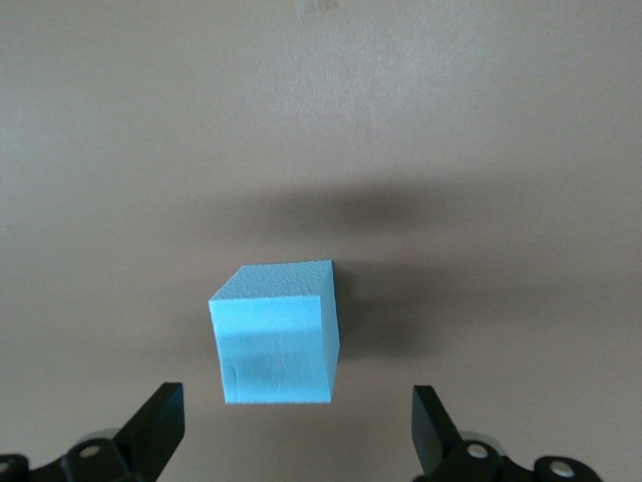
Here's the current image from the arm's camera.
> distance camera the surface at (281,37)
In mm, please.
205 millimeters
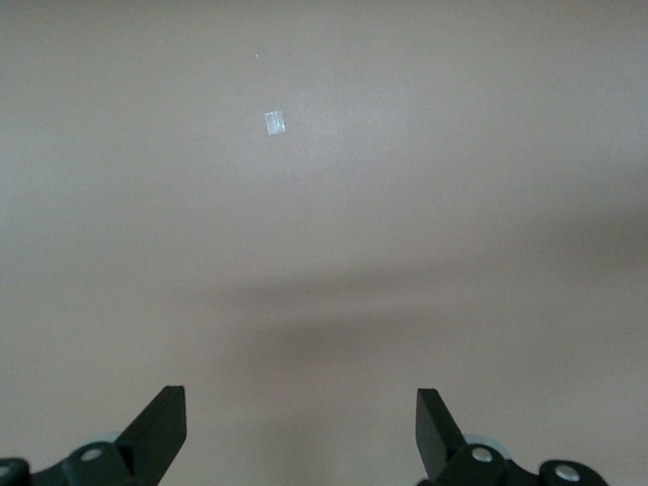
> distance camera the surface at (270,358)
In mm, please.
602 millimeters
